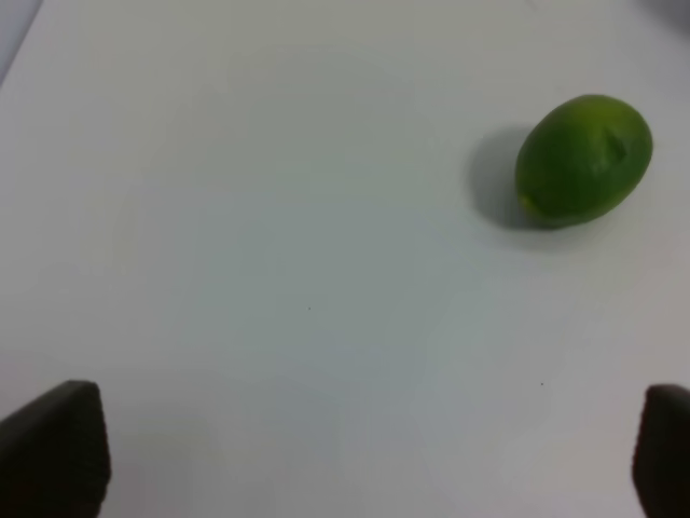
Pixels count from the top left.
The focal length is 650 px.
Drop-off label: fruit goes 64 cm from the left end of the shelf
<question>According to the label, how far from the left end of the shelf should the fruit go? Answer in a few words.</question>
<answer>64 cm</answer>
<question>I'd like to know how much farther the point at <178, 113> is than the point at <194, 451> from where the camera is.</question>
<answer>10.5 cm.</answer>
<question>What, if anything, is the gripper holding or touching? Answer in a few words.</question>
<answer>Nothing</answer>
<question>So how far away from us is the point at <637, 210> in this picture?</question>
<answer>I'd estimate 42.2 cm.</answer>
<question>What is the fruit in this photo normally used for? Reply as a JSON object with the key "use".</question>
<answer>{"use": "flavouring food and drinks"}</answer>
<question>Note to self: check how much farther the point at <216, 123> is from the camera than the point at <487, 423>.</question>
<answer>About 9.3 cm further away.</answer>
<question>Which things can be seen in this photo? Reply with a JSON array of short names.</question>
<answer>["green lime", "white tabletop", "black gripper fingers"]</answer>
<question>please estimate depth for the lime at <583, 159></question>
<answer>I'd estimate 35.9 cm.</answer>
